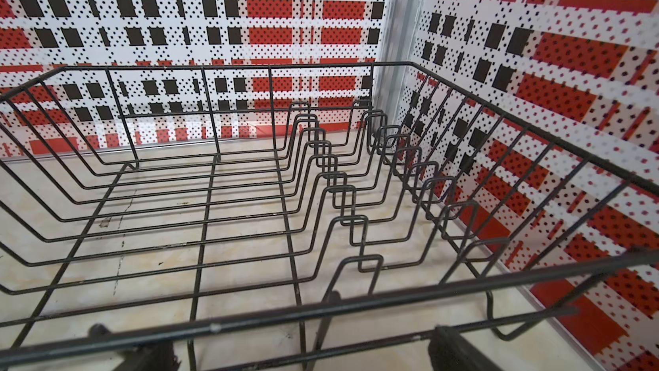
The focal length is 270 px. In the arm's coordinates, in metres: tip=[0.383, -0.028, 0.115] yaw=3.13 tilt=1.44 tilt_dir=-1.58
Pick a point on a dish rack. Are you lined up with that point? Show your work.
Dish rack: at (212, 327)
Going straight down, the gripper lands at: (299, 351)
Gap right in the picture ≈ -0.027 m
Gap up in the picture ≈ 0.000 m
Picture right, in the arm's axes = (cos(yaw), sin(yaw)) = (cos(3.13), sin(3.13)) = (-1.000, 0.012)
Picture up, in the arm's axes = (-sin(yaw), cos(yaw)) = (-0.012, -1.000)
Move = gap right × picture right + gap up × picture up = -0.027 × (-1.000, 0.012) + 0.000 × (-0.012, -1.000) = (0.027, 0.000) m
Target = tip + move = (0.383, -0.028) + (0.027, 0.000) = (0.410, -0.028) m
Length of the move = √(0.027² + 0.000²) = 0.027 m
Lined up (within 0.02 m)? 0.027 ≥ 0.02, so no
